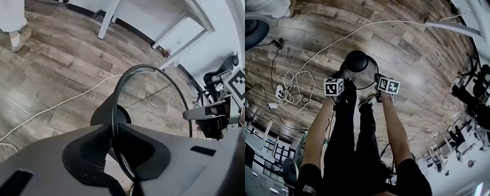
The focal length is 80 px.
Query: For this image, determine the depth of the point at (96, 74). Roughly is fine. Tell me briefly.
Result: I'd estimate 563mm.
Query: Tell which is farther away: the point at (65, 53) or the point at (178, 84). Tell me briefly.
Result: The point at (178, 84) is the farther one.
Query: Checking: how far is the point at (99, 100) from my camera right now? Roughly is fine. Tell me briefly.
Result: Maybe 529mm.
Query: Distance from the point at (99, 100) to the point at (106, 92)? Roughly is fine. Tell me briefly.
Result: About 73mm, straight-line.
